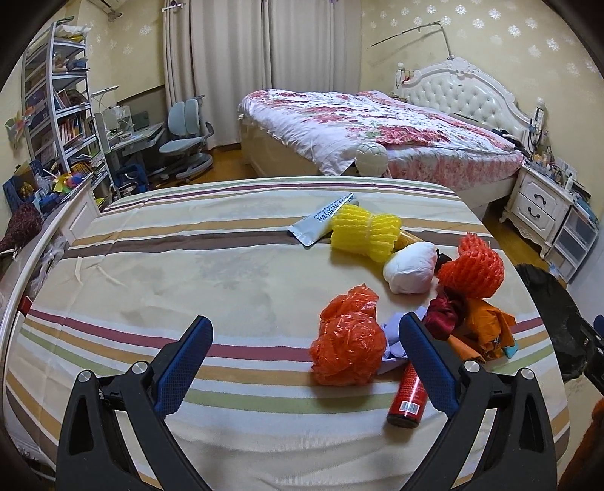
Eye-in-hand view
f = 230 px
(1) How far apart, point to point, are the white wad seen at (x=411, y=272) and the spot at pixel (x=465, y=219)? No need to be exact.
Solution: 22 cm
(2) Camera distance of the red can? No need to be exact.
Solution: 12 cm
(3) Work out how far the silver tube seen at (x=321, y=221) is from the spot at pixel (x=178, y=335). No need to be exact.
Solution: 19 cm
(4) How far back from the lens is the spot at pixel (x=333, y=90)? No need to be exact.
Solution: 248 cm
